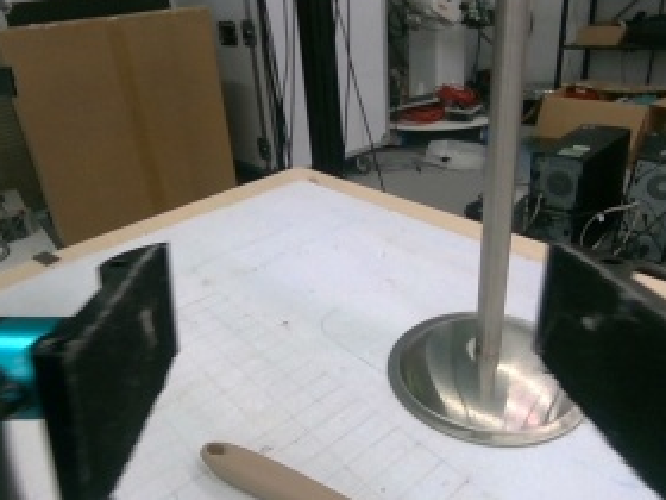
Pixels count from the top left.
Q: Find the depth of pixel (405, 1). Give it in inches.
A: 109.0 inches
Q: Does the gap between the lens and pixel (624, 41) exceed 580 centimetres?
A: No
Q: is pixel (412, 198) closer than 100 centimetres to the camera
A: No
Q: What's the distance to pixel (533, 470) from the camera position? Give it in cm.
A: 32.0 centimetres
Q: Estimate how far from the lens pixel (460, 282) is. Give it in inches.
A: 20.3 inches
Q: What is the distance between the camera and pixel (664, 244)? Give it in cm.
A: 165.4 centimetres
